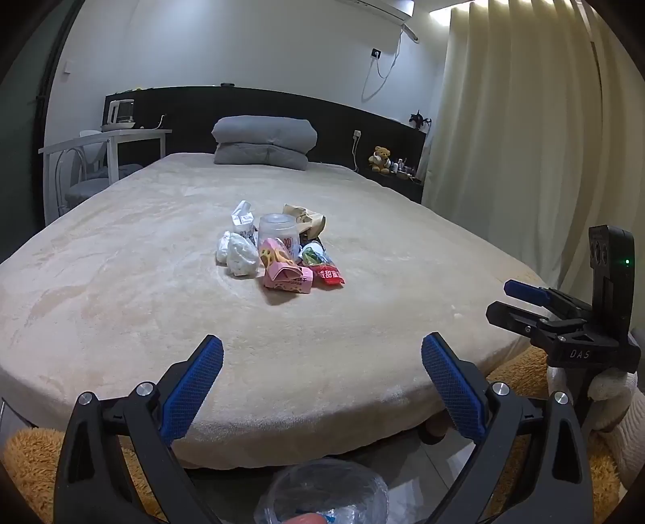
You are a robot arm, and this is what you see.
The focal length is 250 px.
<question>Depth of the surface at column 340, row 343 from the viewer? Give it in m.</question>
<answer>0.283</answer>
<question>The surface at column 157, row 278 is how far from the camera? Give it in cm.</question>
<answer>28.1</answer>
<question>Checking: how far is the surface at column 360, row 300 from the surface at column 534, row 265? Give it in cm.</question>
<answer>128.8</answer>
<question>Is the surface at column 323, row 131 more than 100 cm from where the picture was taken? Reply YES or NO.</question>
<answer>YES</answer>
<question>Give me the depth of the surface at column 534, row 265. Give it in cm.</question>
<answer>100.4</answer>
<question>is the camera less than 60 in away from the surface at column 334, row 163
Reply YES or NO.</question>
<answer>NO</answer>
